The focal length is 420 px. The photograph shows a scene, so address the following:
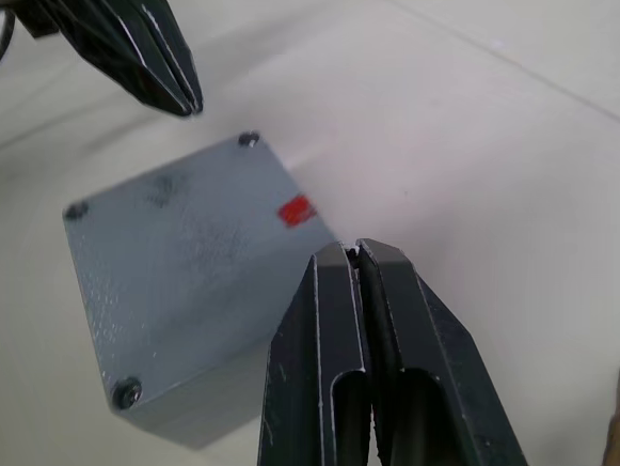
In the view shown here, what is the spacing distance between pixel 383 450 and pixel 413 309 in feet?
0.077

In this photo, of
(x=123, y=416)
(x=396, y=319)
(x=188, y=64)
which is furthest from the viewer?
(x=188, y=64)

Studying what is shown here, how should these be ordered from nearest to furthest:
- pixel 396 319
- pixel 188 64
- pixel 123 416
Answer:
pixel 396 319, pixel 123 416, pixel 188 64

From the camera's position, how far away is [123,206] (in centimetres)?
13.5

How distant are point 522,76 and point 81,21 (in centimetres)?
23.9

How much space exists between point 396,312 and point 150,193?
0.100 metres

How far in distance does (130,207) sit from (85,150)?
14.5 centimetres

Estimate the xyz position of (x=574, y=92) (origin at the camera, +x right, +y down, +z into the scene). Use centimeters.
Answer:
(15.5, -8.2, 24.1)

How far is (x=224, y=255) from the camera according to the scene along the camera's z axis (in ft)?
0.396

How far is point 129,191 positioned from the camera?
0.452 ft

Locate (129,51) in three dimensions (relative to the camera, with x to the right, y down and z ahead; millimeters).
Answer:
(-55, -55, 127)

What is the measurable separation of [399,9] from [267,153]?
232 millimetres

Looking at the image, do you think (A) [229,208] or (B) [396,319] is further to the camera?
(A) [229,208]

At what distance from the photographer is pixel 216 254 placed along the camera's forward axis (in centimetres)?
12.1

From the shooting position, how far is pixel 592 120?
0.226m

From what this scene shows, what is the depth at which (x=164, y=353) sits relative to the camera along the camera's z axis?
104 millimetres

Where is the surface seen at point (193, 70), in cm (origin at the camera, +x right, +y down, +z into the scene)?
(-3.9, -5.5, 14.2)

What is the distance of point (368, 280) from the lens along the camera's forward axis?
7.8cm

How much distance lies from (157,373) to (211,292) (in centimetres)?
2.4

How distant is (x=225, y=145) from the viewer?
149mm

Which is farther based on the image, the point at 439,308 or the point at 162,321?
the point at 162,321

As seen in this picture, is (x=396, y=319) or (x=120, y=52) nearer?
(x=396, y=319)

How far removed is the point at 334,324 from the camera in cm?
6.5
